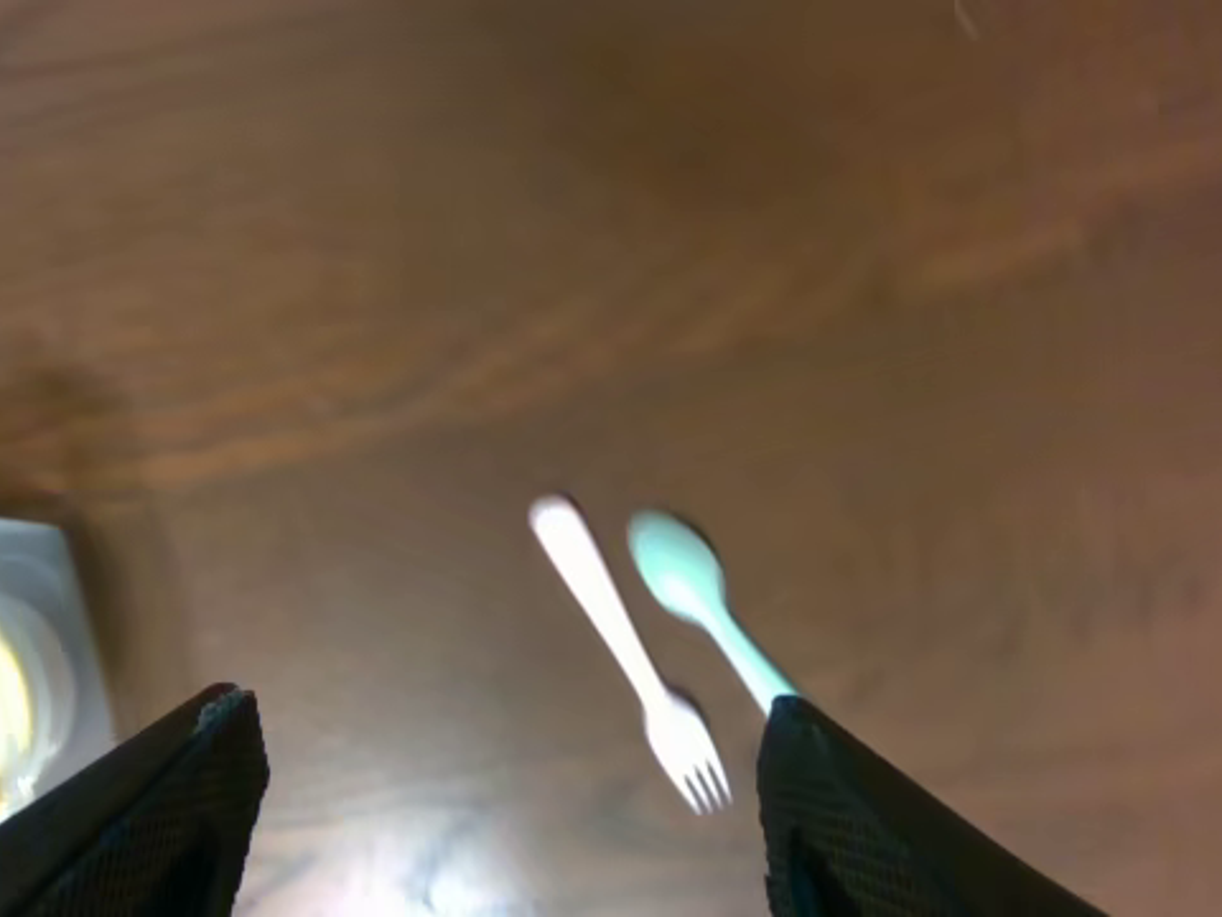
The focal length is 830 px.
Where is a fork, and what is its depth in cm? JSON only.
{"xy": [678, 737], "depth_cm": 38.3}
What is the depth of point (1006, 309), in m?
0.389
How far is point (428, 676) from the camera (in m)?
0.391
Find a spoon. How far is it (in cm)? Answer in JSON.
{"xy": [678, 569], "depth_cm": 38.3}
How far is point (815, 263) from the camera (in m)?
0.395
